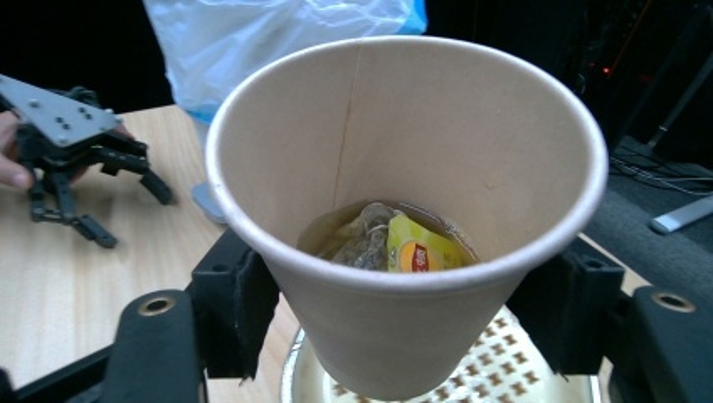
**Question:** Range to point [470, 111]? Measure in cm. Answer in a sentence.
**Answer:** Relative to the camera, point [470, 111] sits at a depth of 9.3 centimetres.

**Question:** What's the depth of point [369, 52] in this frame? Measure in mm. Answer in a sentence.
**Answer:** Measured from the camera, point [369, 52] is 92 millimetres away.

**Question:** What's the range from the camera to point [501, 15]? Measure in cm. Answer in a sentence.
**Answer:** The distance from the camera to point [501, 15] is 157.6 centimetres.

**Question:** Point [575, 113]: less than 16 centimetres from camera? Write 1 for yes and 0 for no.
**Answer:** 1

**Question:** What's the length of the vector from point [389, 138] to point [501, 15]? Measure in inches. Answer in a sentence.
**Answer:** Measured in 3D, the distance from point [389, 138] to point [501, 15] is 70.0 inches.

